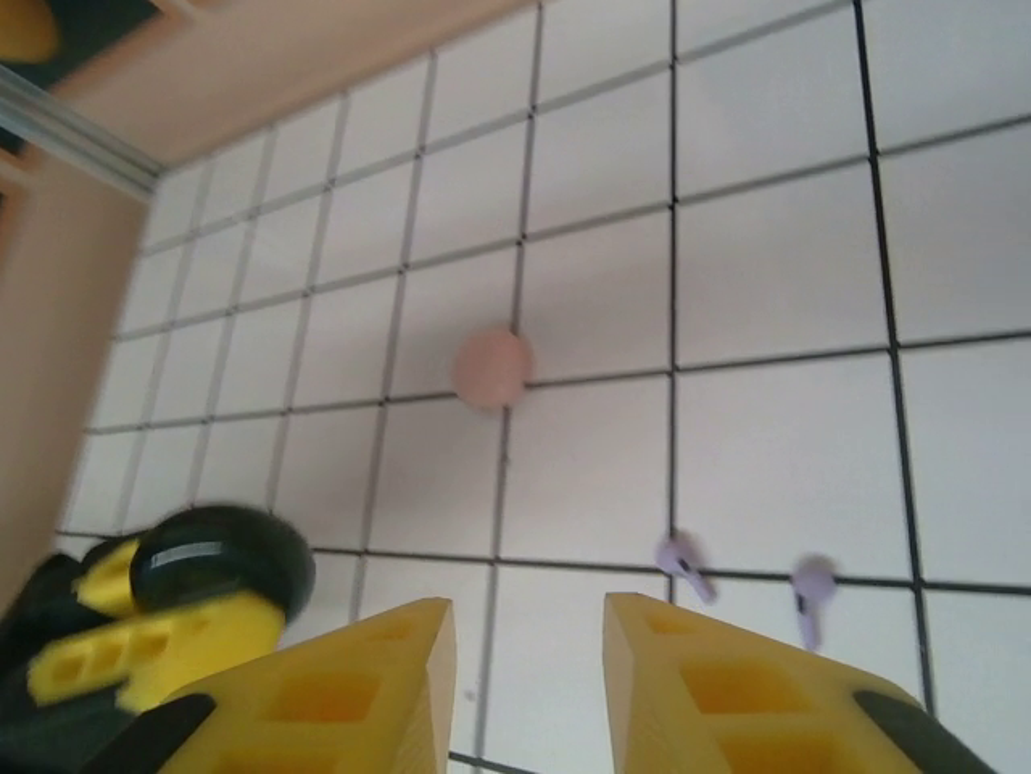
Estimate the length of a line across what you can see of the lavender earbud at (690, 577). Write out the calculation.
True span ≈ 3.1 cm
Opposite edges: (666, 541), (706, 601)
Apparent span = sqrt((706 - 666)^2 + (601 - 541)^2) = 72 px
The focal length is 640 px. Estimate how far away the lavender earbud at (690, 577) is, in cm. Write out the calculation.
Distance = focal length * true span / apparent span = 640 * 3.1 / 72 = 27.6 cm
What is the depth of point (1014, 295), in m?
0.260
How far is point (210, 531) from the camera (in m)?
0.173
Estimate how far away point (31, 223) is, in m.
0.672
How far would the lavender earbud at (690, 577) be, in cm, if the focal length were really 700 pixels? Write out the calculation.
Distance = focal length * true span / apparent span = 700 * 3.1 / 72 = 30.1 cm
